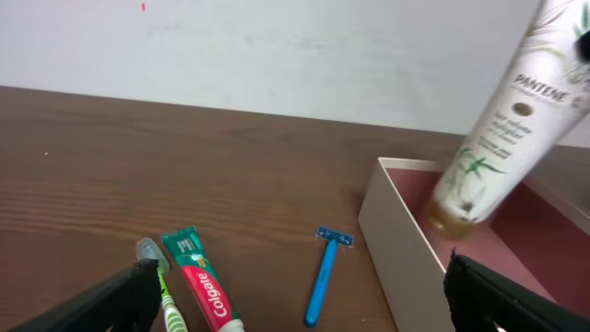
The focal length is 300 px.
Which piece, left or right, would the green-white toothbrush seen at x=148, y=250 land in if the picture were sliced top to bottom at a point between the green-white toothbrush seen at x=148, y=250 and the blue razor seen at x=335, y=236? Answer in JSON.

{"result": "left"}

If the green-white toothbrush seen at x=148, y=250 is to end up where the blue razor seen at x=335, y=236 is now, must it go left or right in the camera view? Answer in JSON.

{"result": "right"}

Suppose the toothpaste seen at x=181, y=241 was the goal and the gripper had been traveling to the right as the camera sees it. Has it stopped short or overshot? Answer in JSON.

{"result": "overshot"}

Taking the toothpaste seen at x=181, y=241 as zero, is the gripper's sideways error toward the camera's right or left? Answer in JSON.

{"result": "right"}

